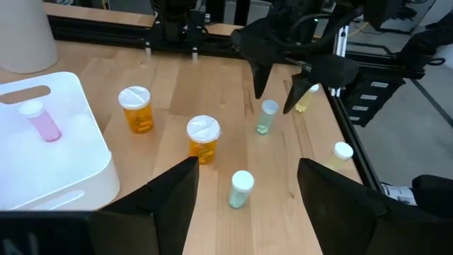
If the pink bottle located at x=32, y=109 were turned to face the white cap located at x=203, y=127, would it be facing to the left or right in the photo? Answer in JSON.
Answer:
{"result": "right"}
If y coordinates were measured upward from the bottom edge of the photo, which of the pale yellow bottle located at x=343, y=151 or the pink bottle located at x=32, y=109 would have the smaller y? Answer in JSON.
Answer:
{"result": "the pale yellow bottle"}
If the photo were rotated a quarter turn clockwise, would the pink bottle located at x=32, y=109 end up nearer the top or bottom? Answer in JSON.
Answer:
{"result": "top"}
